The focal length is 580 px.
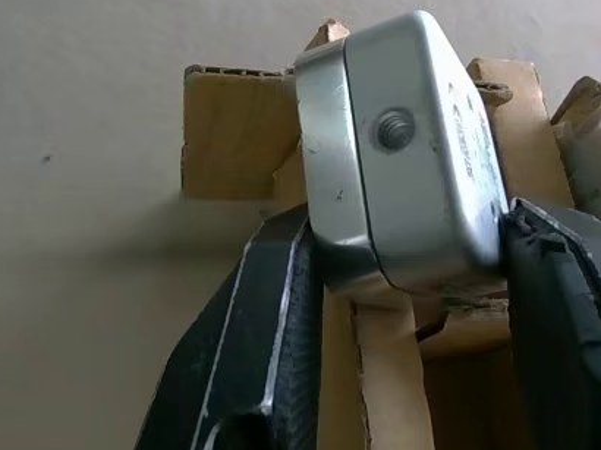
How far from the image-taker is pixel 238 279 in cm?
7.5

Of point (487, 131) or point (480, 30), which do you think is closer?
point (487, 131)

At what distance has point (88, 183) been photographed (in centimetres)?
14.3

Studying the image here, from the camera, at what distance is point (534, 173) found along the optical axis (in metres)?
0.129

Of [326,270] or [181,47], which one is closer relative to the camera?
[326,270]

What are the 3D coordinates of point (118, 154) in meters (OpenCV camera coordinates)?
(-0.045, -0.018, 0.147)

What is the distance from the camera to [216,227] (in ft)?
0.473

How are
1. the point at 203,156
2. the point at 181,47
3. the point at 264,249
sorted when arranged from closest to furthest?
the point at 264,249 < the point at 203,156 < the point at 181,47

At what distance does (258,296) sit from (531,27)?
0.557 feet

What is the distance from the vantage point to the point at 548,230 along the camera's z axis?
7.8cm

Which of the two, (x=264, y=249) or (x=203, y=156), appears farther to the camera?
(x=203, y=156)

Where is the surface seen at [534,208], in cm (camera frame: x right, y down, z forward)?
(3.6, -0.2, 8.6)

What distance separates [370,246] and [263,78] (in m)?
0.039

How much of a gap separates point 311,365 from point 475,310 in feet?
0.138

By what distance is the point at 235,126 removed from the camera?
119 mm

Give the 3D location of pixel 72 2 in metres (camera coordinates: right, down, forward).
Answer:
(-0.063, -0.062, 0.162)

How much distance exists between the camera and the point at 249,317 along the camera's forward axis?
6.9 centimetres

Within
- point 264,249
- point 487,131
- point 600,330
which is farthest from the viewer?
point 487,131

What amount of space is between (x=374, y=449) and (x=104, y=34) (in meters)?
0.128

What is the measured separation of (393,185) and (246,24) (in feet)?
0.350

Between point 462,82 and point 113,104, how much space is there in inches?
3.69

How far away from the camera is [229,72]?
103mm

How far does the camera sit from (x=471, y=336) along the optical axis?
116 mm
